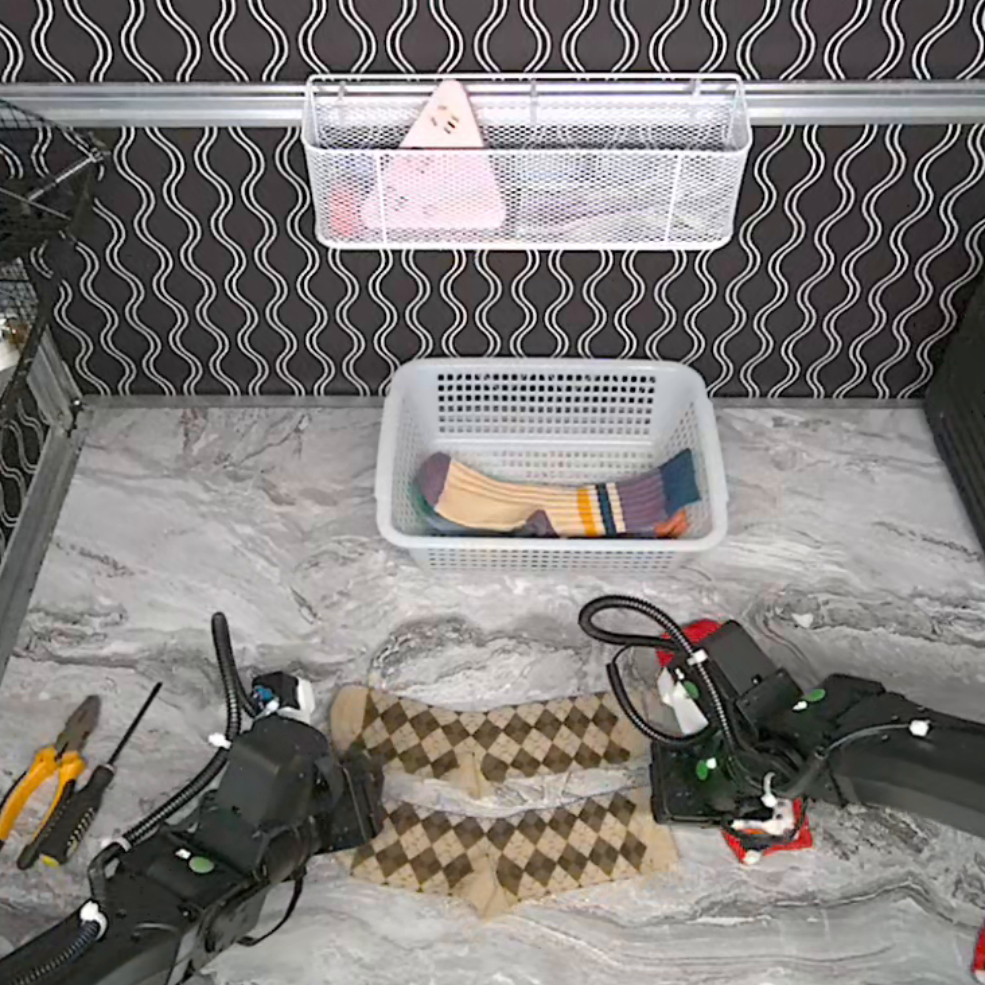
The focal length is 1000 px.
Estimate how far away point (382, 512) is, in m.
1.00
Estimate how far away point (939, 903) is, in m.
0.86
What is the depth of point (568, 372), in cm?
124.0
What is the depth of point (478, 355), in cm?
122.0
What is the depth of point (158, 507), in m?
1.13
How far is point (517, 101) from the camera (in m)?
0.92
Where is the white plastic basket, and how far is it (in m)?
(502, 466), 1.158 m
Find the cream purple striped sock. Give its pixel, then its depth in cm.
(448, 491), 110.4 cm
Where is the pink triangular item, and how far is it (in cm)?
(443, 176), 87.8 cm
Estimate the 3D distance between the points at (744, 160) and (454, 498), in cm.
44.8
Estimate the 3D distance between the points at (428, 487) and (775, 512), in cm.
39.3
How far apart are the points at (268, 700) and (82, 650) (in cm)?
34.0
